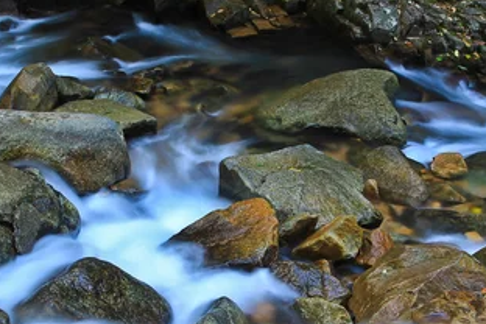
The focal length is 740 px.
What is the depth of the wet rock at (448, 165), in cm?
648.8
